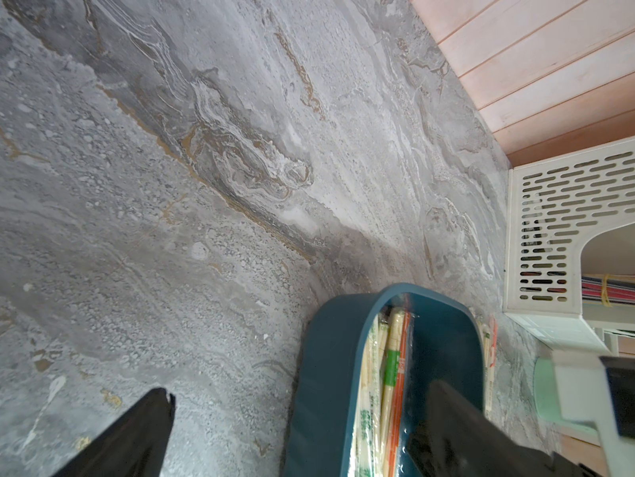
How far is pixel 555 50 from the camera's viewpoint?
0.404 meters

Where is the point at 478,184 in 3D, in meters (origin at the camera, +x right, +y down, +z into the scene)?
(0.243, -0.076, 0.429)

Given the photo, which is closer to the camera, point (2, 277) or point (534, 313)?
point (2, 277)

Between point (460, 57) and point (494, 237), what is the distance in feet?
0.871

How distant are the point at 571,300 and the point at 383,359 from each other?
336 millimetres

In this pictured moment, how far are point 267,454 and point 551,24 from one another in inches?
21.98

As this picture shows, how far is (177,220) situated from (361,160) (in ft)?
0.576

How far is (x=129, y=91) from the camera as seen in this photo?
14.1 cm

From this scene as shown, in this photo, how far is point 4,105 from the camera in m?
0.109

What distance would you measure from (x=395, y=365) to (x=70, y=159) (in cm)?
24.9

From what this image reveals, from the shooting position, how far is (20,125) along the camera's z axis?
112mm

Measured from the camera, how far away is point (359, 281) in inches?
9.54

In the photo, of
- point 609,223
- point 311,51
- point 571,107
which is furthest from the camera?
point 571,107

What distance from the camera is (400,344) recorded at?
0.230 m

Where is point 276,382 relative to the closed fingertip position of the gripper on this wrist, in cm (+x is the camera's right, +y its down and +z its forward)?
(-2.2, 4.0, 8.6)

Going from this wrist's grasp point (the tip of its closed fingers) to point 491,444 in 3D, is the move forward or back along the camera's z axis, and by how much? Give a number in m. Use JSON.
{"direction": "back", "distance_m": 0.028}

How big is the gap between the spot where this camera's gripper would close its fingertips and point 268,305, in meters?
0.093

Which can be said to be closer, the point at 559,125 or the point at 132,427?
the point at 132,427

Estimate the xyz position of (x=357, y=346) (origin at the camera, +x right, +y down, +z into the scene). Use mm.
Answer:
(21, 55, 144)

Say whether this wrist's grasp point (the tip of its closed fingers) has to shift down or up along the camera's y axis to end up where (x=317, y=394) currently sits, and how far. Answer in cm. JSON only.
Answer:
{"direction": "down", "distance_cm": 3.5}

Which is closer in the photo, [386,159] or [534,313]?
[386,159]

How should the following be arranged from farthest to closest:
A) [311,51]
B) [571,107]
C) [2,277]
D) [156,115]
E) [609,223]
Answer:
1. [571,107]
2. [609,223]
3. [311,51]
4. [156,115]
5. [2,277]

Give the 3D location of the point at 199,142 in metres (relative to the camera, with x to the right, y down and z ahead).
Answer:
(-0.074, -0.056, 0.163)

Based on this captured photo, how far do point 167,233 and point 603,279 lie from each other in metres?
0.517

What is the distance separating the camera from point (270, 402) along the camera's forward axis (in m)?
0.176

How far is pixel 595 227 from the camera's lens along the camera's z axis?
405 millimetres

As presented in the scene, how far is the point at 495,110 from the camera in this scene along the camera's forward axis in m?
0.493
